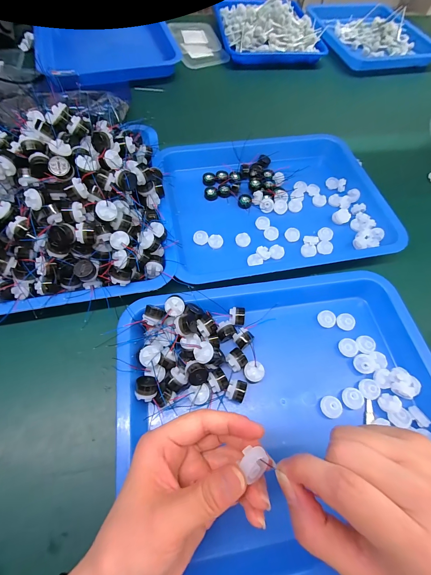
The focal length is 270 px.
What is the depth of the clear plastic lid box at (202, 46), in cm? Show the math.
Opposite edges: (168, 23), (228, 61)
Real span ≈ 17.6 cm
Apparent span = √((228 - 168)² + (61 - 23)²) = 71 px
Distance from the camera = focal length · real span / apparent span = 270 · 17.6 / 71 = 66.9 cm
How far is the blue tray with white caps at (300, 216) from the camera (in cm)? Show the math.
Opposite edges: (164, 223), (378, 189)
Real span ≈ 32.9 cm
Apparent span = √((378 - 164)² + (223 - 189)²) = 217 px
Distance from the camera = focal length · real span / apparent span = 270 · 32.9 / 217 = 40.9 cm
